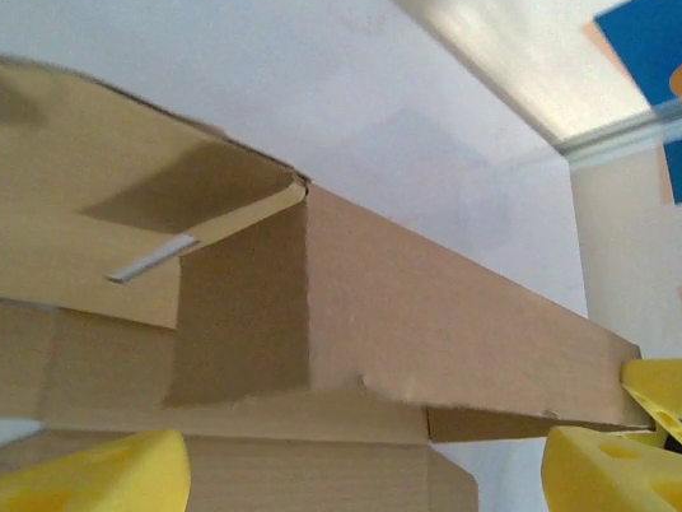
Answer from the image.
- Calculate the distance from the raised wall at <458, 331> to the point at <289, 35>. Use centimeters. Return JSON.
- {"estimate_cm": 29.1}
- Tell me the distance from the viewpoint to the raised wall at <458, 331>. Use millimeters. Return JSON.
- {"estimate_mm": 152}
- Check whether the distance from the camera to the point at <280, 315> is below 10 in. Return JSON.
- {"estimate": true}
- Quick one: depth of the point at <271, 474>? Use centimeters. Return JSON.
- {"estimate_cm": 27.5}
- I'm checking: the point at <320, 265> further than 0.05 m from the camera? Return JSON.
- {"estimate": true}
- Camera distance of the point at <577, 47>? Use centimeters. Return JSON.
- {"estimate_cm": 57.8}
